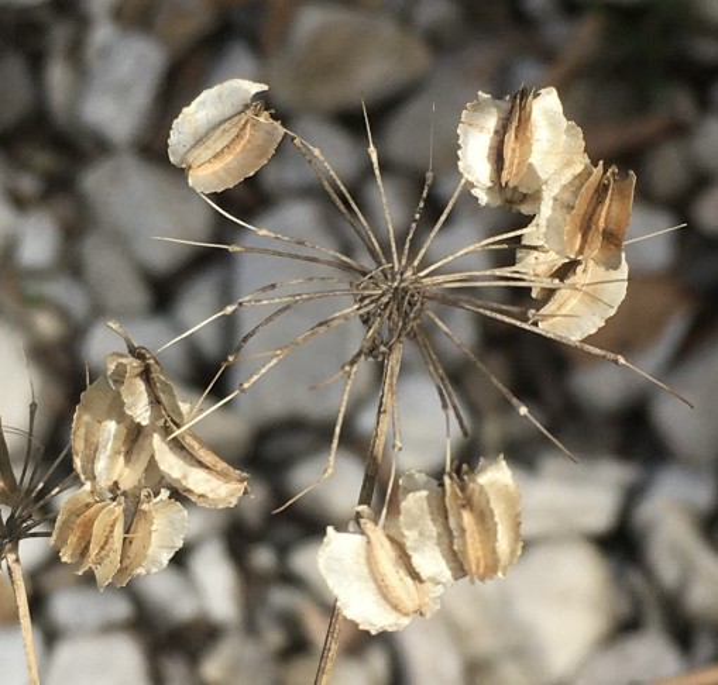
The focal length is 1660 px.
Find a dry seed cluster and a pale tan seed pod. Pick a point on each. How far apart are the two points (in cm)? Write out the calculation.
Dry seed cluster: pixel (391, 316), depth ≈ 12.4 cm
Pale tan seed pod: pixel (518, 148), depth ≈ 12.5 cm
Difference in the image plane ≈ 1.6 cm
Depth difference = 12.5 - 12.4 = 0.1 cm
Total distance = √(difference in the image plane² + depth difference²) = √(1.6² + 0.1²) = 1.6 cm
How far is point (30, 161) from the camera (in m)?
0.388
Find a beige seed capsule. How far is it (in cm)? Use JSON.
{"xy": [223, 136], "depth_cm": 12.9}
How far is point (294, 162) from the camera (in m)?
0.363
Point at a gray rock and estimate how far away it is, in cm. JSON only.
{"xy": [343, 59], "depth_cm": 36.5}
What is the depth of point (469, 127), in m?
0.127
